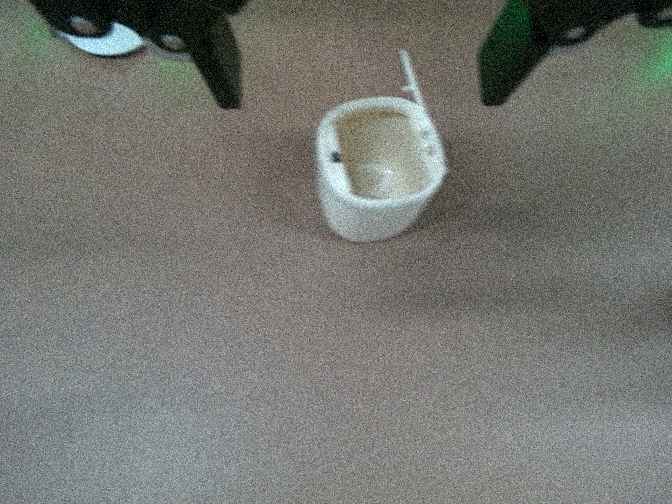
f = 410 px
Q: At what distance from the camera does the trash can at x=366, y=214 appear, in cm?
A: about 42.7 centimeters
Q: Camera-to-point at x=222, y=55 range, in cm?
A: about 11.1 centimeters
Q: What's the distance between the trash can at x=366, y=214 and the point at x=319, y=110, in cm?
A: about 24.8 centimeters
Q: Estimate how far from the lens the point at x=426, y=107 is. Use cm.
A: about 61.1 centimeters
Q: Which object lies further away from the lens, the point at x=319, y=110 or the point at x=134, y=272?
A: the point at x=319, y=110
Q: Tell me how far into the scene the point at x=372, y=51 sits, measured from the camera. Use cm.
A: about 64.1 centimeters
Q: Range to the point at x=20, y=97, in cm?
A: about 58.2 centimeters
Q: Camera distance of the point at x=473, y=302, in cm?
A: about 51.7 centimeters
